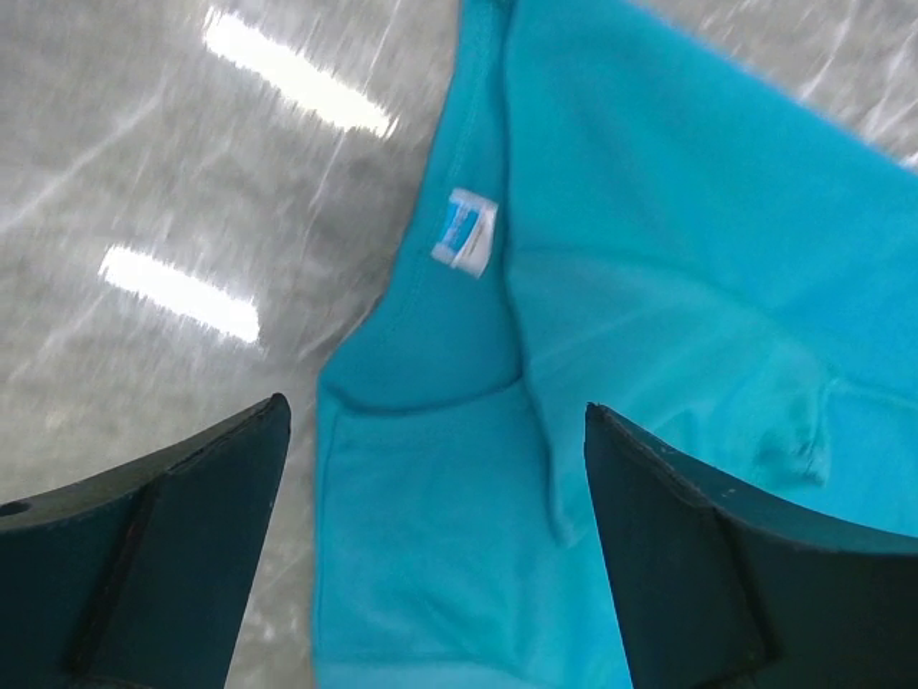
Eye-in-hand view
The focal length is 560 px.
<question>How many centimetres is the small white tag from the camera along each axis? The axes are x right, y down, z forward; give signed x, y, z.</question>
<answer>[0.3, -4.6, 22.3]</answer>
